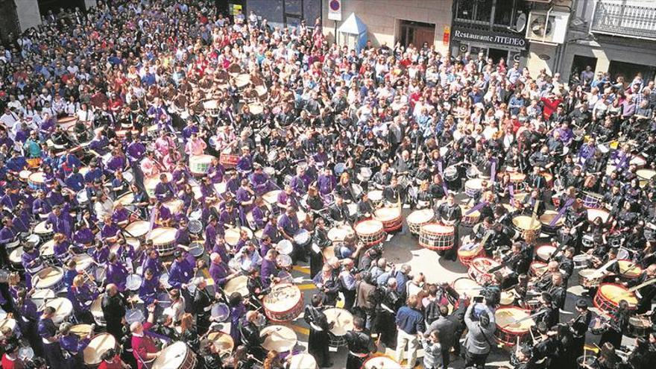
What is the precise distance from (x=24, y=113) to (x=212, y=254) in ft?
42.5

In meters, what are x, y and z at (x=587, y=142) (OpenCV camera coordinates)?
(9.14, -1.49, 17.94)

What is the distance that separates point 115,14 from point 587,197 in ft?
99.0

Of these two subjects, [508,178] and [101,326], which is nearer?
[101,326]

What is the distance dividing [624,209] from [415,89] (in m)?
9.04

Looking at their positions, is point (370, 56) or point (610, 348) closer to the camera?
point (610, 348)

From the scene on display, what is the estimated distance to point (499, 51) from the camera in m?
24.9

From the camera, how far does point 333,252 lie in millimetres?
12375

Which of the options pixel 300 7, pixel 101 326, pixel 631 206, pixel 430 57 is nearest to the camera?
pixel 101 326

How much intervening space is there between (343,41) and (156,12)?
12.4m

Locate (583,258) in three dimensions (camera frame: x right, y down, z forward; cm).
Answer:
(582, 168, 1163)

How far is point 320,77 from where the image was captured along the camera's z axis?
845 inches

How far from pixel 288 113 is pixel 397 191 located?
20.1 ft

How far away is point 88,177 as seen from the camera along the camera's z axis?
14.8m

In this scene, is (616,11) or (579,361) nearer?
(579,361)

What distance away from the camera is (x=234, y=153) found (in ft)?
53.3

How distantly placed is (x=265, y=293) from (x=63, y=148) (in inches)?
422

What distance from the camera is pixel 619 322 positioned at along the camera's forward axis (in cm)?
957

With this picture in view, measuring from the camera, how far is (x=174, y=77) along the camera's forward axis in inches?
904

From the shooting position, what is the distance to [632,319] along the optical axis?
32.2ft

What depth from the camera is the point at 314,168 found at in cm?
1487

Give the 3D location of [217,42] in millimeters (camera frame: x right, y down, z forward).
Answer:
(-6007, -7726, 27672)

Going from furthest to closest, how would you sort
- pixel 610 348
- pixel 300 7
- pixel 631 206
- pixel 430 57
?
pixel 300 7 → pixel 430 57 → pixel 631 206 → pixel 610 348
